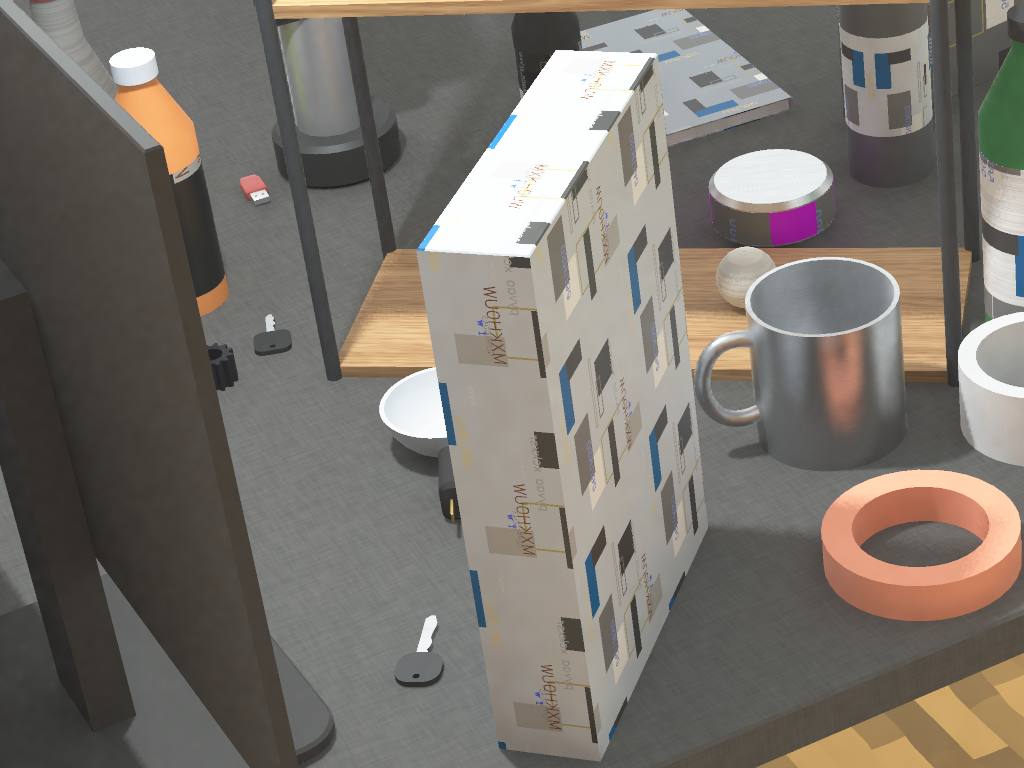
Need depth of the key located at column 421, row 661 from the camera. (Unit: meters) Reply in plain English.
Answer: Looks like 1.49 m.
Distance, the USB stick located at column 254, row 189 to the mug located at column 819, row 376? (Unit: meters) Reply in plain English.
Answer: Estimated: 0.57 m.
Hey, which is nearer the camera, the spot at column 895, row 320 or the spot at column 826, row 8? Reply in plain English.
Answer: The spot at column 895, row 320 is closest.
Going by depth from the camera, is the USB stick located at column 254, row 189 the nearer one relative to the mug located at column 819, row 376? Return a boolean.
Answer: false
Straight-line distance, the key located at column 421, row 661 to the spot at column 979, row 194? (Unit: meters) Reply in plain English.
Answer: It comes to 0.59 m.
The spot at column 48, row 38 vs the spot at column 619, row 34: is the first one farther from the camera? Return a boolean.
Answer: false
